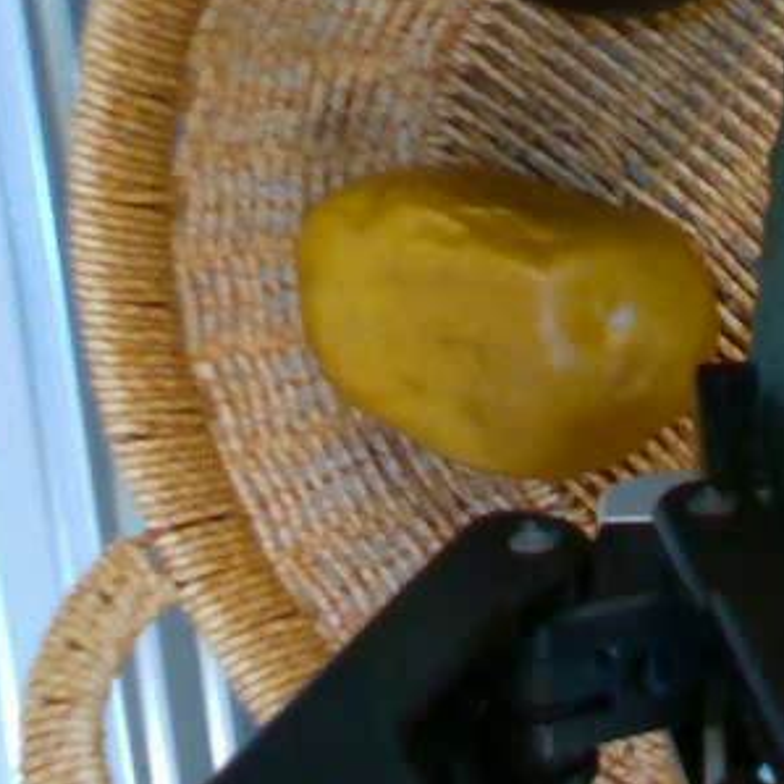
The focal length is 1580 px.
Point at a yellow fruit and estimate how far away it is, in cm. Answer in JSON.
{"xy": [523, 321], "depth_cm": 31.3}
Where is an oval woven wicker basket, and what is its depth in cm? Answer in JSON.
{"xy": [289, 43], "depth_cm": 35.5}
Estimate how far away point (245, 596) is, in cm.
33.6
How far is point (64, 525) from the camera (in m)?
0.471
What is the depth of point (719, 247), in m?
0.347
